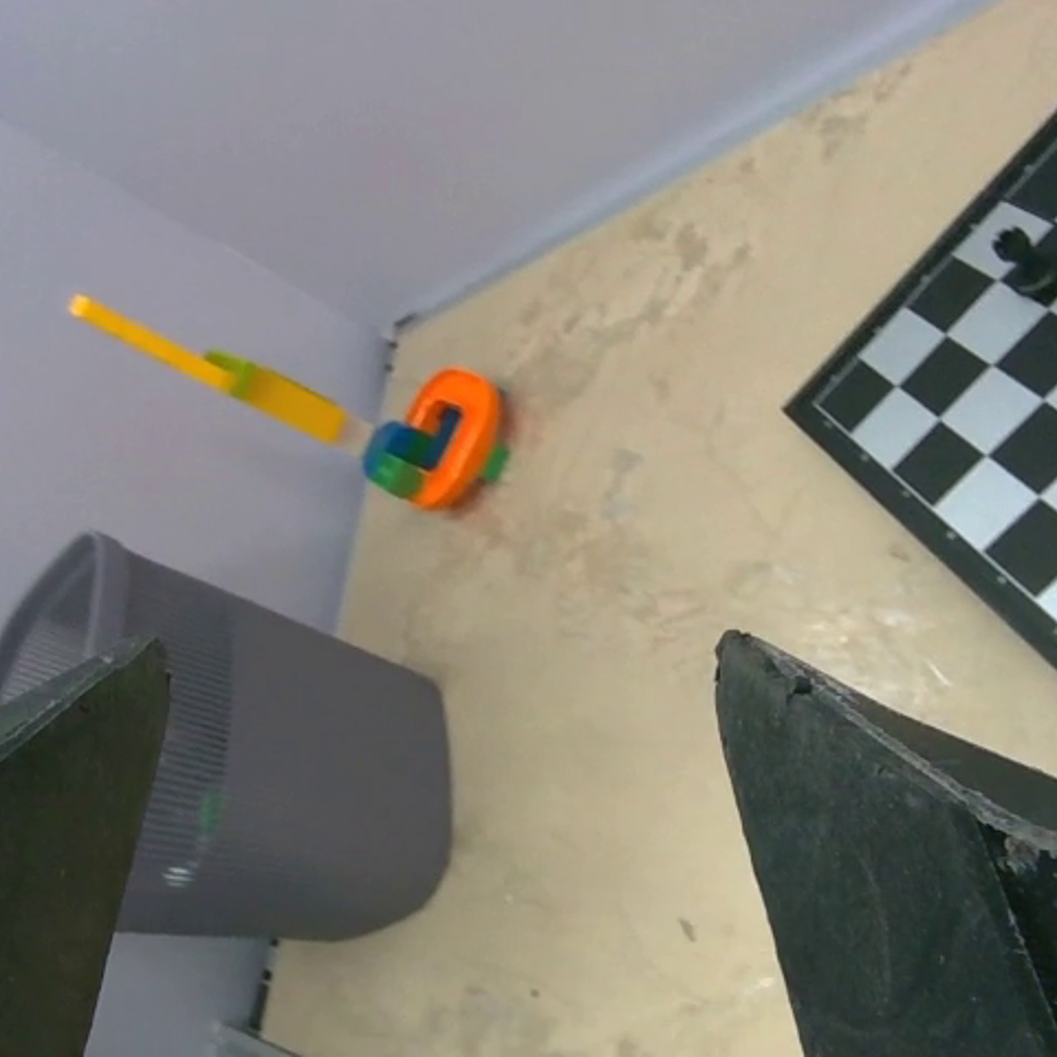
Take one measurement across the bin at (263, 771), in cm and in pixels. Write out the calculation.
Real size ≈ 22.4 cm
Edge pixels: (142, 932), (281, 617)
Size in the image = √((281 − 142)² + (932 − 617)²) = 344 px
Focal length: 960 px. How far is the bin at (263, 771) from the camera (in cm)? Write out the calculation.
Depth = focal length × real size / size in the image = 960 × 22.4 / 344 = 62.5 cm
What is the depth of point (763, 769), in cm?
12.9
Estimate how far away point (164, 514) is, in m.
0.92
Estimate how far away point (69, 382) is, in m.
0.88
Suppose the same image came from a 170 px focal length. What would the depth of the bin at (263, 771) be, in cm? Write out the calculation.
Depth = focal length × real size / size in the image = 170 × 22.4 / 344 = 11.1 cm
